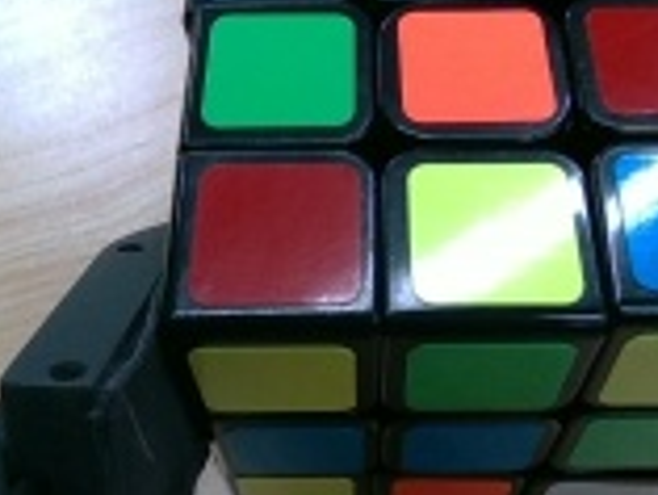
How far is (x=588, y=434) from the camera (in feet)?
0.296

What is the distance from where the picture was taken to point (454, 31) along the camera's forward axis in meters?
0.091

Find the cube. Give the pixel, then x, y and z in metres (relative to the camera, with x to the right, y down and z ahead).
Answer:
(484,211), at (0.014, -0.003, 0.081)

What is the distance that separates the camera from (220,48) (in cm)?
9.3

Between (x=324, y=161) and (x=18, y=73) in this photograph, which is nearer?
(x=324, y=161)

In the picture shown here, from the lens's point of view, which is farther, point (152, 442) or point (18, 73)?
point (18, 73)

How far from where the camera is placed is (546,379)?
0.082m

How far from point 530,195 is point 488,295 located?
0.036 ft

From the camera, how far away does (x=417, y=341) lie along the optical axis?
3.05 inches

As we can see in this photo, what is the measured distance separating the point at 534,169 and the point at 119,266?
0.043 metres

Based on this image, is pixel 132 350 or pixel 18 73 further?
pixel 18 73

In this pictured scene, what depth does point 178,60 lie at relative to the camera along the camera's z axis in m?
0.198

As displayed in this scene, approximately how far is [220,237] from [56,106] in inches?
4.65

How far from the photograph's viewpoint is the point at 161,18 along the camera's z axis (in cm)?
20.7

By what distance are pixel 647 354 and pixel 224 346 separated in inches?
1.47

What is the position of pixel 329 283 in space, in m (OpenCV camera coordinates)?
(0.000, 0.003, 0.079)

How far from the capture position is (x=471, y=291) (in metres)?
0.077

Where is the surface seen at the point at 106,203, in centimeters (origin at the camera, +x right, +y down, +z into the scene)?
(-4.1, -0.8, 17.0)
